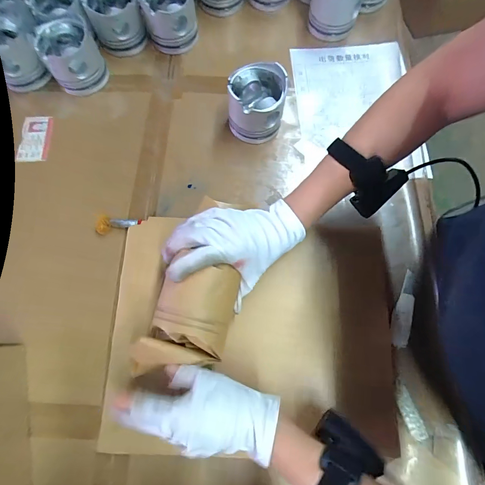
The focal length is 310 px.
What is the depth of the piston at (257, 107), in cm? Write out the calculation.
Opposite edges: (257, 62), (257, 143)
Physical size ≈ 13.4 cm
Apparent size = 143 - 62 = 81 px
Depth = focal length * physical size / apparent size = 310 * 13.4 / 81 = 51.3 cm
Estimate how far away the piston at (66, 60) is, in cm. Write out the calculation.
Opposite edges: (53, 19), (88, 94)
Physical size ≈ 14.9 cm
Apparent size = sqrt((88 - 53)^2 + (94 - 19)^2) = 83 px
Depth = focal length * physical size / apparent size = 310 * 14.9 / 83 = 55.7 cm
